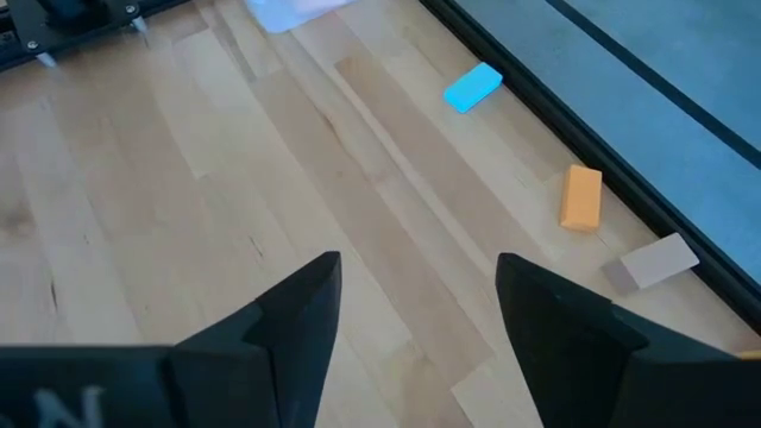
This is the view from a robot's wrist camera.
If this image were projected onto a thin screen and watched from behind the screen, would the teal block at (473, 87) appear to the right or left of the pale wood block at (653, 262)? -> Right.
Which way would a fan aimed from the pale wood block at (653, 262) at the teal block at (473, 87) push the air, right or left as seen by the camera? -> Left.
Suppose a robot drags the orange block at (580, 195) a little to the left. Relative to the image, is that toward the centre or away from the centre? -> Toward the centre.
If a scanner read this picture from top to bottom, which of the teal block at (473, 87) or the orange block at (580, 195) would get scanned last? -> The orange block.
